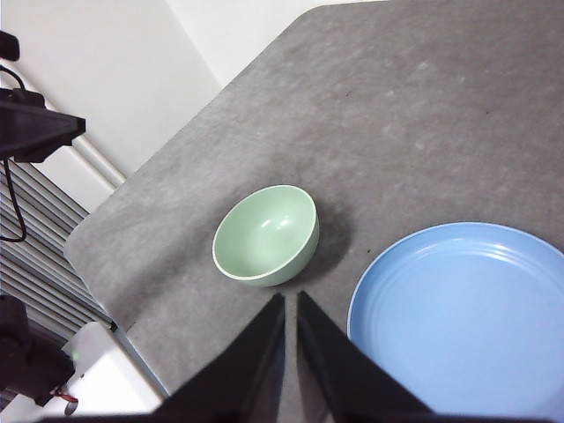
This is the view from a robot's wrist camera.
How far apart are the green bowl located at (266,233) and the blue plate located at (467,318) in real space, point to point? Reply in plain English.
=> The blue plate located at (467,318) lies at a distance from the green bowl located at (266,233) of about 10.4 in.
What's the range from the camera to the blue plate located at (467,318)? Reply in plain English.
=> The distance between the lens and the blue plate located at (467,318) is 14.1 in.
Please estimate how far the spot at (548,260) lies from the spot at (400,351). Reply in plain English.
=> A string stretched from the spot at (548,260) to the spot at (400,351) would measure 5.9 in.
